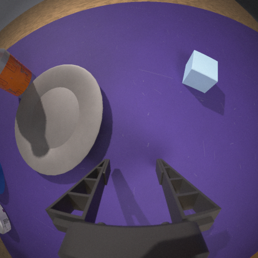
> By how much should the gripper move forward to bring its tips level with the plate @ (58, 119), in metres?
Approx. 0.03 m
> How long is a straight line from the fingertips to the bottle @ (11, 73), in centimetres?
Approx. 24 cm
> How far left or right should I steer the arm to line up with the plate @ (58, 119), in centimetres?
Left 11 cm
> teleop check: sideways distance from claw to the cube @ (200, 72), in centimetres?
Right 9 cm
